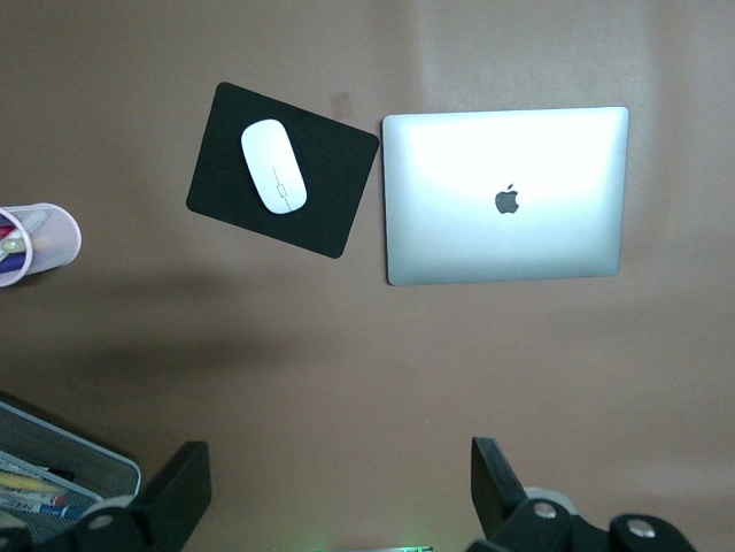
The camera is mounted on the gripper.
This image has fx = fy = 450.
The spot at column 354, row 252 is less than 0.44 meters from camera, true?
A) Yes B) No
B) No

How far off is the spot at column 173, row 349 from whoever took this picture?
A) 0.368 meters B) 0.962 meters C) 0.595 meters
C) 0.595 meters

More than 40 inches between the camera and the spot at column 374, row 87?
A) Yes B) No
B) No

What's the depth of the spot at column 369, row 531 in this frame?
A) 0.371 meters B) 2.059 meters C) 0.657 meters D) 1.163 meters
C) 0.657 meters

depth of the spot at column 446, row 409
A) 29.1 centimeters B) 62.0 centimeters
B) 62.0 centimeters

